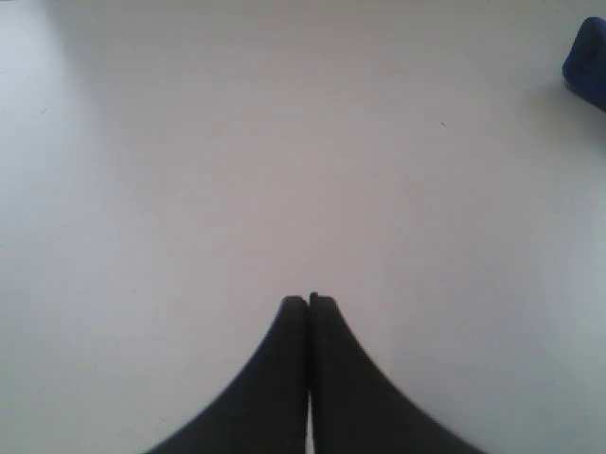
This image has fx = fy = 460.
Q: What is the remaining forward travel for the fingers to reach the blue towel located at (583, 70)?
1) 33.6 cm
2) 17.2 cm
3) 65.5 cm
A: 1
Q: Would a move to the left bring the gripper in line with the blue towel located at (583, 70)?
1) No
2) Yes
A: 1
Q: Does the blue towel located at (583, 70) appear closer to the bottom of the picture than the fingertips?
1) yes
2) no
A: 2
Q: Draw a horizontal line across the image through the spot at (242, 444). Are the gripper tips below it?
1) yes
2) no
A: 2
